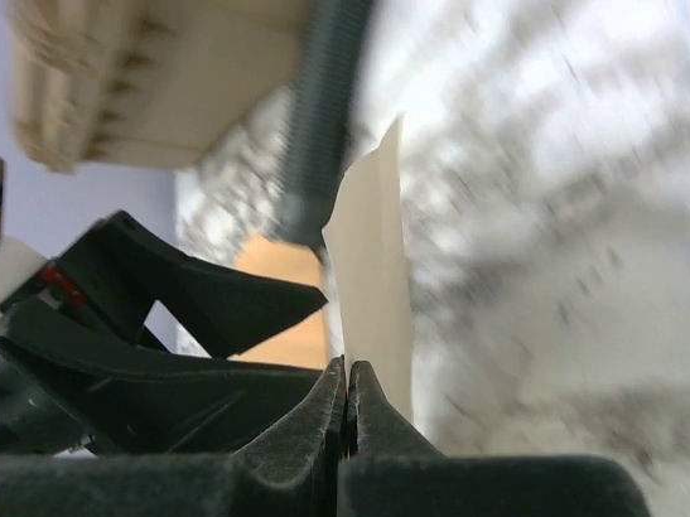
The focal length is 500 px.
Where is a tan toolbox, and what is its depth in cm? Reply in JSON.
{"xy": [138, 82], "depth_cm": 41.3}
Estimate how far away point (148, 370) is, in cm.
18.2
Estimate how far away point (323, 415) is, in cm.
9.8
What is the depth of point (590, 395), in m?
0.231
